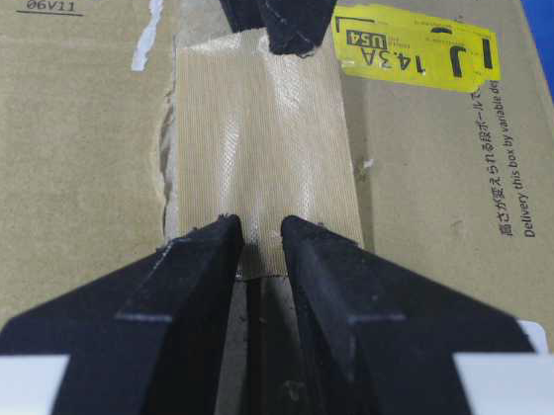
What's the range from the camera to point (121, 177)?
Roughly 181 mm.
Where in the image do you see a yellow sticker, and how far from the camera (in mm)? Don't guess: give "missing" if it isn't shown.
(415, 52), 220 mm
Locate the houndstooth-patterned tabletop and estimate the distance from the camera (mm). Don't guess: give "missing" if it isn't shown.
missing
